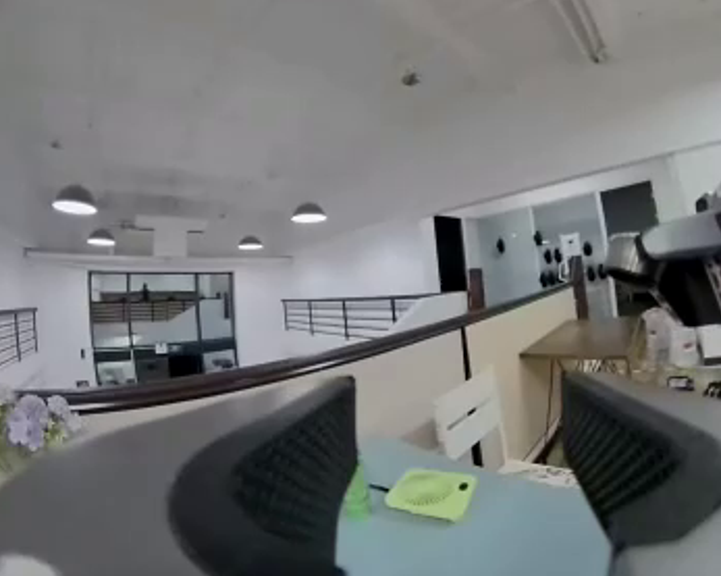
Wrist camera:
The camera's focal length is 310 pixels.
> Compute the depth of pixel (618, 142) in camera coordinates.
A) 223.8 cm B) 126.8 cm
A
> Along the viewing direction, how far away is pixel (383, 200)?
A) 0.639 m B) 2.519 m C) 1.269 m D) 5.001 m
D
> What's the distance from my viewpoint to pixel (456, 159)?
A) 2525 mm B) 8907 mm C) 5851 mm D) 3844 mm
D
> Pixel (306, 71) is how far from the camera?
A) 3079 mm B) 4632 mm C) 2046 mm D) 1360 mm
A
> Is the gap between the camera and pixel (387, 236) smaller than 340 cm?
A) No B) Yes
A
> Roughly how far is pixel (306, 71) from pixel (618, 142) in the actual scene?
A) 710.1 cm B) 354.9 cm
B
